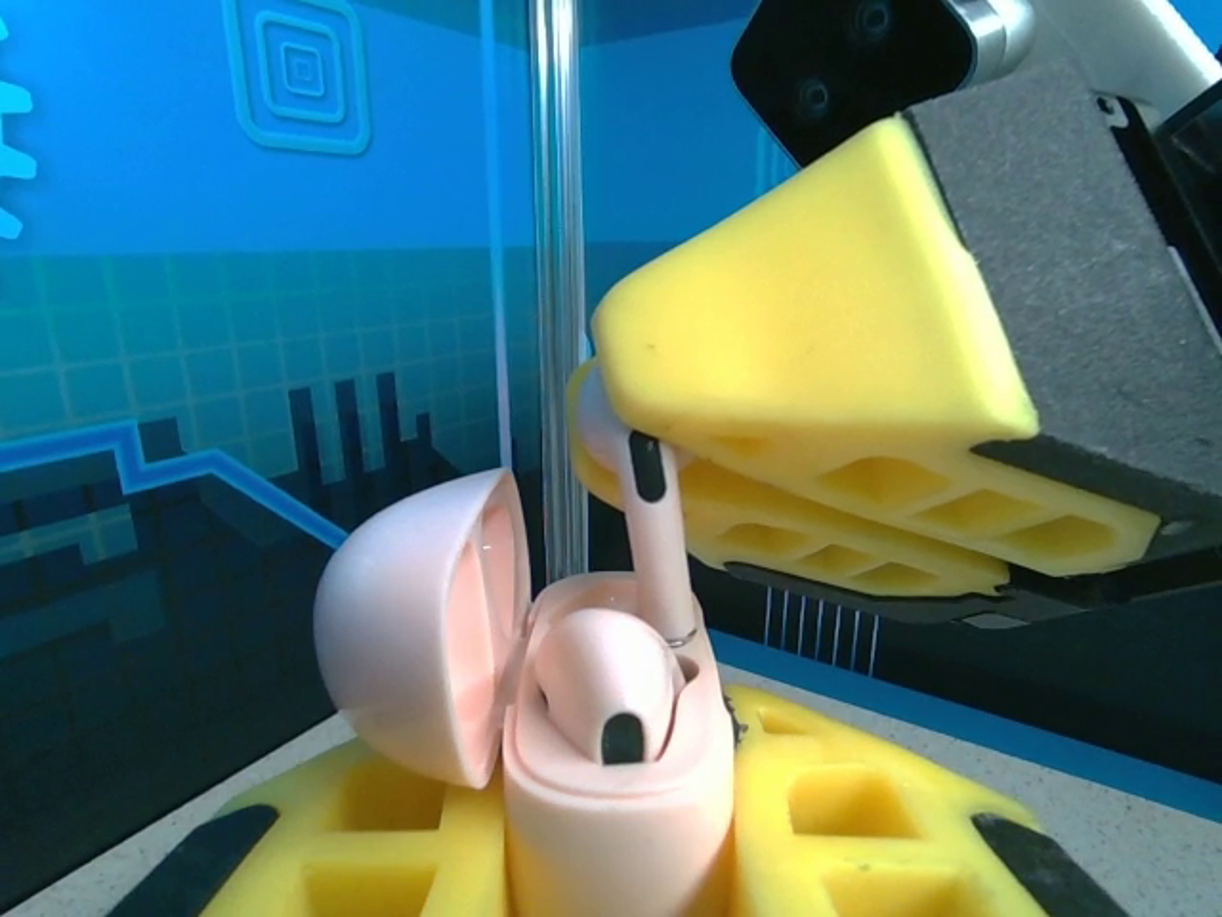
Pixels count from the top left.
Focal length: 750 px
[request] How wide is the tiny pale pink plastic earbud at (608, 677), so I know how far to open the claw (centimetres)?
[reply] 1.3 cm
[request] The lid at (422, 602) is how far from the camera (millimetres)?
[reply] 59 mm
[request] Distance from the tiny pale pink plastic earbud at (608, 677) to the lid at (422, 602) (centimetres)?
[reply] 1.6 cm
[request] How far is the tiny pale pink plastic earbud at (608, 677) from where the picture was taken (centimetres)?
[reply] 6.1 cm
